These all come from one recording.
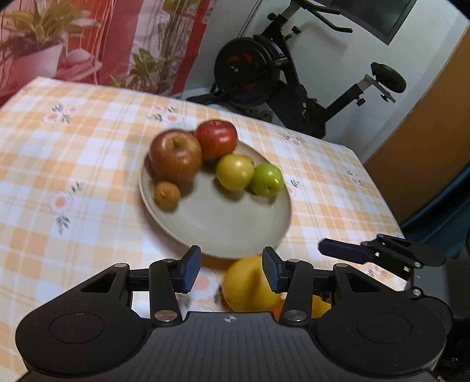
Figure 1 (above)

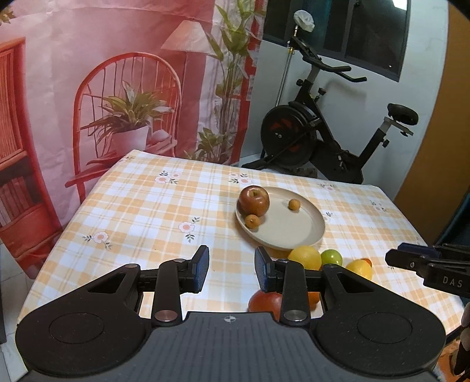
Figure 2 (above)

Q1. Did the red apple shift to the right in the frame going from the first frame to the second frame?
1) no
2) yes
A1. 2) yes

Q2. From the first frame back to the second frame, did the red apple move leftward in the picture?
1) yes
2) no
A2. 2) no

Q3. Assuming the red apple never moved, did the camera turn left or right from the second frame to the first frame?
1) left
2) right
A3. 2) right

